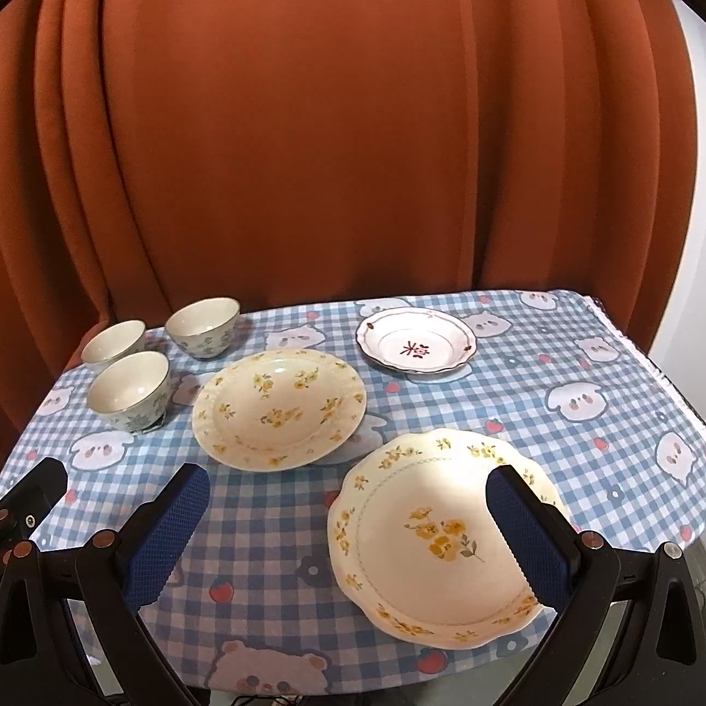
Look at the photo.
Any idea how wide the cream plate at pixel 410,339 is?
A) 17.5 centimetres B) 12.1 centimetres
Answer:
A)
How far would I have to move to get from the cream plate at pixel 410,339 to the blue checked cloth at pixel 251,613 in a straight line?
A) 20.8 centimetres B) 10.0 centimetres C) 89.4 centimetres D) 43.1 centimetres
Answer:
D)
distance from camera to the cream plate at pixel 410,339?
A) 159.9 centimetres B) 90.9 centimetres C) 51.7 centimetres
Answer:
C)
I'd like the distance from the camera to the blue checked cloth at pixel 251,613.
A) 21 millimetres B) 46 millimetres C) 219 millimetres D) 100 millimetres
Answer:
C)
